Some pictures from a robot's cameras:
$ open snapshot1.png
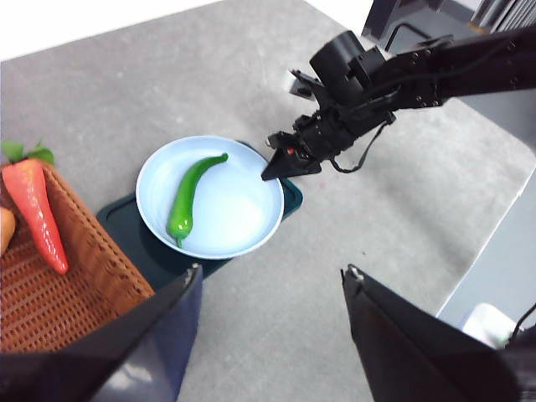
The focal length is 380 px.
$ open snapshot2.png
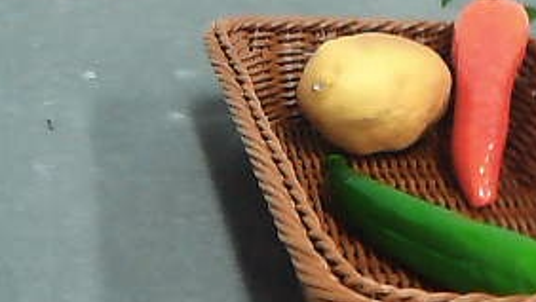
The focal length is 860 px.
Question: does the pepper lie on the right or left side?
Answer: right

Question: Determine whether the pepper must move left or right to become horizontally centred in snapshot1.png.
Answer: right

